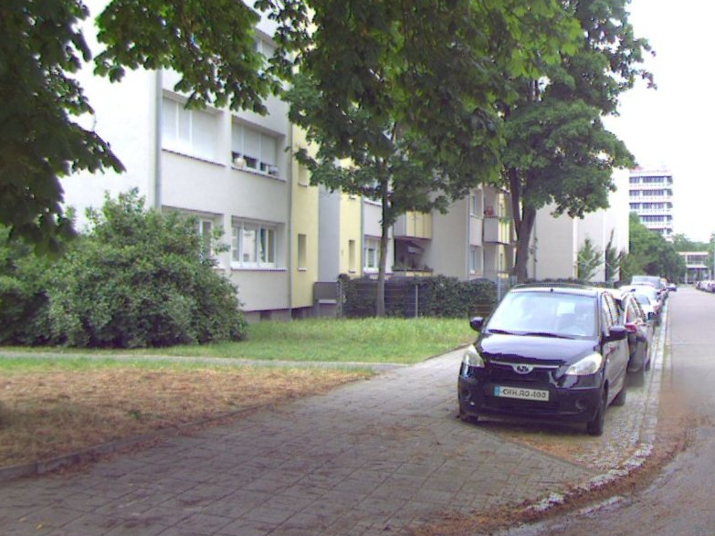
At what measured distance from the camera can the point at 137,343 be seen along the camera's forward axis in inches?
690

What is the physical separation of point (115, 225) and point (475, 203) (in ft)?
96.1

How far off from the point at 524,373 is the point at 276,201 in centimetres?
2036

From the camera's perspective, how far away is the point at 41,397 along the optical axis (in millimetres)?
8729

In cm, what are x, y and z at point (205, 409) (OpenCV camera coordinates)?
(-147, 134, 901)

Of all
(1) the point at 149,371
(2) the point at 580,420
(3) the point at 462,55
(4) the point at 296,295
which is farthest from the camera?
(4) the point at 296,295

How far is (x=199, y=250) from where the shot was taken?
831 inches

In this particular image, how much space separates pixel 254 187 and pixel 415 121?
19.5 m

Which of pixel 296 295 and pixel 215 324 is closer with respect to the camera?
pixel 215 324

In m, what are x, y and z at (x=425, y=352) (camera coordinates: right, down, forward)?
(1.25, 1.48, 16.15)

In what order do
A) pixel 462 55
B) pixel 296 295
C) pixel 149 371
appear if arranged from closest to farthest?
pixel 462 55
pixel 149 371
pixel 296 295

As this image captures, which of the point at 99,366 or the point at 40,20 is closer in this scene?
the point at 40,20

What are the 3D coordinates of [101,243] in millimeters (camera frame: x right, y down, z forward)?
(-5047, -477, 18455)

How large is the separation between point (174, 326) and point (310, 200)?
13.5m

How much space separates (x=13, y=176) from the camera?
21.2ft

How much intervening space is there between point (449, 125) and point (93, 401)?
13.4 ft

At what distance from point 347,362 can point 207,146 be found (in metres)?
13.2

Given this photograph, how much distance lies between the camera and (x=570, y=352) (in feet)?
30.1

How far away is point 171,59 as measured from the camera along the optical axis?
11882 mm

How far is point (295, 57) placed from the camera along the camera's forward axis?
1145 cm

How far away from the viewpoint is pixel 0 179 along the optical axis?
254 inches

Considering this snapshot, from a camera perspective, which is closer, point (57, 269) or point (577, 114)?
point (57, 269)

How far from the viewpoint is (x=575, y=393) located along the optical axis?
29.8 ft
